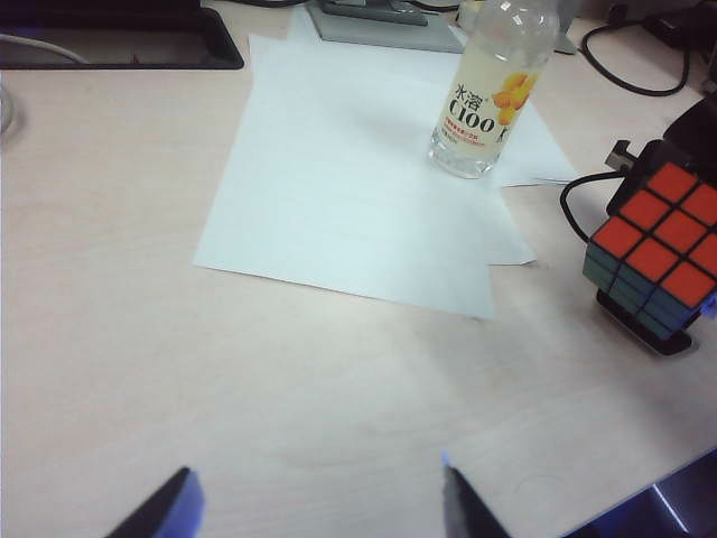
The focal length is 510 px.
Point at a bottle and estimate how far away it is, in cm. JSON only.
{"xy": [509, 47], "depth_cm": 37.6}
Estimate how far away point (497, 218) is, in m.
0.438
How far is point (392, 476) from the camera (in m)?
0.273
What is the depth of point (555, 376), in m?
0.344
